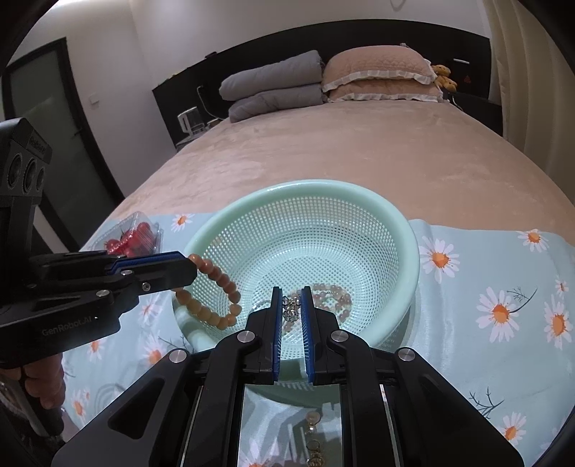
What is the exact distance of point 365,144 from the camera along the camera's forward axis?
478 millimetres

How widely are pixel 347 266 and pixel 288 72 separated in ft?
3.980

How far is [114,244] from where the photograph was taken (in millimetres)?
308

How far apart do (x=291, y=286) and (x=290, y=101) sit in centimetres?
119.2

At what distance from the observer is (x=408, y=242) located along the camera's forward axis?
0.490 feet

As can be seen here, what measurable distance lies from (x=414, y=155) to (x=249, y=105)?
3.592 ft

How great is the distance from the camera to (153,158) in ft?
5.893

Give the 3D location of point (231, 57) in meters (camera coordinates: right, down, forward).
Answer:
(-0.438, -1.436, 1.274)

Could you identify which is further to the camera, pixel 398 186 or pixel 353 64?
pixel 353 64

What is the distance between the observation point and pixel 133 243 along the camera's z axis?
1.000ft

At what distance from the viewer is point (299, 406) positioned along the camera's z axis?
0.483ft

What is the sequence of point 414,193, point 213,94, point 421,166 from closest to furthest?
point 414,193 < point 421,166 < point 213,94

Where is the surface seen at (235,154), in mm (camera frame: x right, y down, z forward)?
(-155, -258, 631)

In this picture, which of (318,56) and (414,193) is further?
(318,56)

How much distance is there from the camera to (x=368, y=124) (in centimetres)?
60.3

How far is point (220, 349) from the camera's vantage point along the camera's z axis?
6.9 centimetres

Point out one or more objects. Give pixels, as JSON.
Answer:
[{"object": "orange bead bracelet", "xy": [219, 287]}, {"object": "pale pink bead bracelet", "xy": [332, 296]}, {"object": "mint mesh basket", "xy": [406, 229]}, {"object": "cloth", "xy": [485, 287]}]

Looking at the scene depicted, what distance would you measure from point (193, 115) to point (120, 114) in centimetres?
77.0
